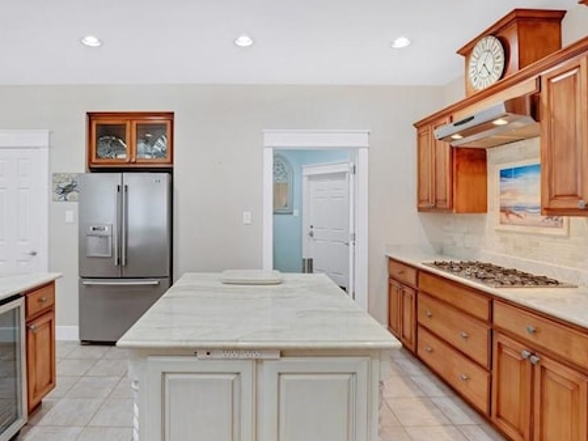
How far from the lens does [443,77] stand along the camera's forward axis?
4029 millimetres

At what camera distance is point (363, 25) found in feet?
9.63

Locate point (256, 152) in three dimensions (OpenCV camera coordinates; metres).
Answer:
(-0.40, -0.70, 4.09)

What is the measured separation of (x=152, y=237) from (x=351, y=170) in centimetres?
218

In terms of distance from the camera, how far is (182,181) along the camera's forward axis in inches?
157

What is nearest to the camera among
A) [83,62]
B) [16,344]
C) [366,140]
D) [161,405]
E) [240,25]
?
[161,405]

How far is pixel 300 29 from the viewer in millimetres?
2949

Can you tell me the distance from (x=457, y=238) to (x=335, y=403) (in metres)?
2.89

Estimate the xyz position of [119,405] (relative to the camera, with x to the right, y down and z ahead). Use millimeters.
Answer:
(-1190, 1256, 2667)

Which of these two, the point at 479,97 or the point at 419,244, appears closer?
the point at 479,97

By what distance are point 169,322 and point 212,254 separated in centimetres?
248

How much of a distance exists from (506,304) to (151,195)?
115 inches

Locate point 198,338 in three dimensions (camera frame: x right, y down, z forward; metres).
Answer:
(-0.35, 0.43, 1.46)

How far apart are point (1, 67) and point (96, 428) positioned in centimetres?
318

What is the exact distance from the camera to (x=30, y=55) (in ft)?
10.4

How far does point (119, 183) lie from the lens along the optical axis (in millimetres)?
3641

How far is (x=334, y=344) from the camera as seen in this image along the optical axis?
1.47 m

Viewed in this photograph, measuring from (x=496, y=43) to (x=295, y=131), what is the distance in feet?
6.11

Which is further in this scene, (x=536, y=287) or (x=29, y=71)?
(x=29, y=71)

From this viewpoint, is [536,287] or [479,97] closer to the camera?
[536,287]

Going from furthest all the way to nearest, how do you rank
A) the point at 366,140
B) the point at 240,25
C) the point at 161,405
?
the point at 366,140 → the point at 240,25 → the point at 161,405

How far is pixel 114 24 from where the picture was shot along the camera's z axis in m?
2.73

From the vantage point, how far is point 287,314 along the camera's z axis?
1808 mm
